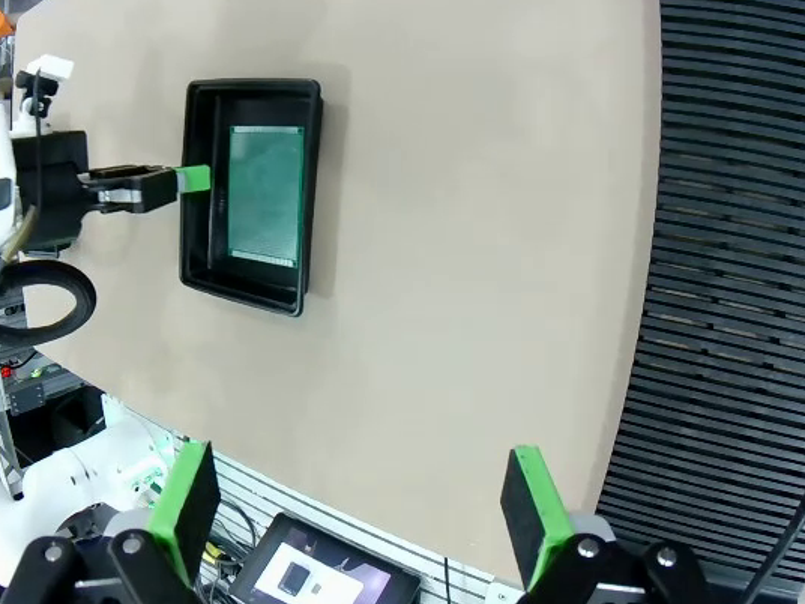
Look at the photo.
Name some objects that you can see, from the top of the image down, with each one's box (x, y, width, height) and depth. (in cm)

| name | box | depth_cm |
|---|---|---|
| black plastic tray | [180, 80, 143, 236] | 45.2 |
| green rectangular sheet | [228, 126, 75, 141] | 44.7 |

